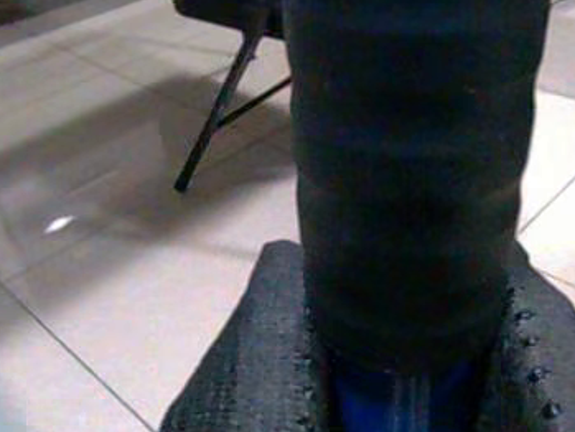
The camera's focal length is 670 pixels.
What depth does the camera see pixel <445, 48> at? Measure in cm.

5.3 cm

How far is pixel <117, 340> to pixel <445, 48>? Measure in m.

0.888 m

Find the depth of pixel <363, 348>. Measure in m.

0.068 m

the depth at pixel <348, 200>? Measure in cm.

6.1 cm

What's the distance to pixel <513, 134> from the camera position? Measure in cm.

6.0 cm

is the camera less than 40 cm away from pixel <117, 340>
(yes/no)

No

